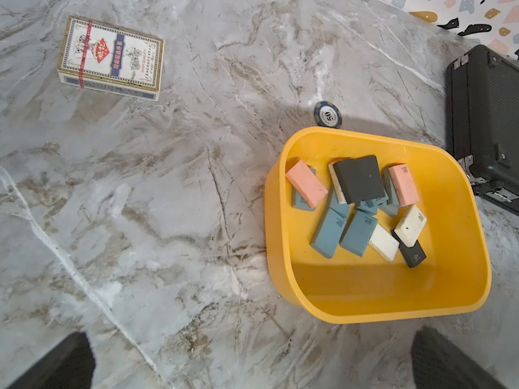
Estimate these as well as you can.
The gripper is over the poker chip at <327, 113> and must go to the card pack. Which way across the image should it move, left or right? Left
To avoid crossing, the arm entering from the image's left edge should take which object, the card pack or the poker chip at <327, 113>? The card pack
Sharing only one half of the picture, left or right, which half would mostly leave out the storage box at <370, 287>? Left
